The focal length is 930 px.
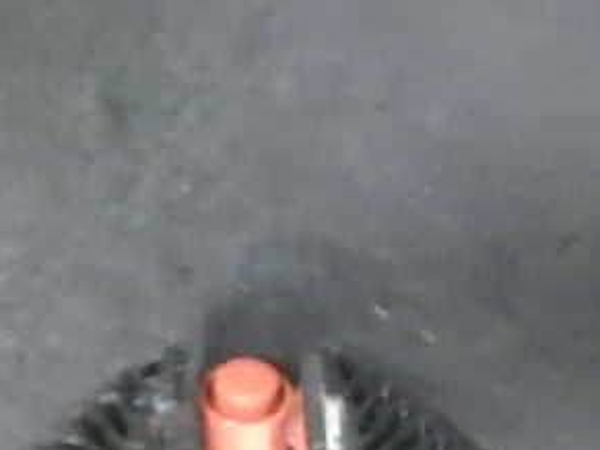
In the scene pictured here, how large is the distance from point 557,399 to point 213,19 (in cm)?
6.9

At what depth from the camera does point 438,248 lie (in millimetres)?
120

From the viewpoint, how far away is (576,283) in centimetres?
12.0

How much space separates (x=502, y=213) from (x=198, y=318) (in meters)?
0.043

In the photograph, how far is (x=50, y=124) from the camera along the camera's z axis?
117 mm

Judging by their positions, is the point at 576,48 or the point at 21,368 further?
the point at 21,368

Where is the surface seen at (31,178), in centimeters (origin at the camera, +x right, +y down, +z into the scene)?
(-3.4, -0.6, 12.1)

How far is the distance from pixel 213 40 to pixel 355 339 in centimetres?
4.5

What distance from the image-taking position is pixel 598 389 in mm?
127

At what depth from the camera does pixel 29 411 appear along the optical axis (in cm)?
13.9

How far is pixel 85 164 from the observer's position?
0.391 ft

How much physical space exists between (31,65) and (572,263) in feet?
0.233

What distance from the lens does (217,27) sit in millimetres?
109

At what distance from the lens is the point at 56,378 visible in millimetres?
136

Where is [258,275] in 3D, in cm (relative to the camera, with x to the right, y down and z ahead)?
(-0.5, 0.7, 12.4)

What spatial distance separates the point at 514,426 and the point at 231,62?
0.065 m

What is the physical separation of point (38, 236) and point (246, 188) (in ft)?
0.096

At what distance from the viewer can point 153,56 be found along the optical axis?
4.39 inches

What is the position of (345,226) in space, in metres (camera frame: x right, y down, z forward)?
(0.006, 0.000, 0.119)
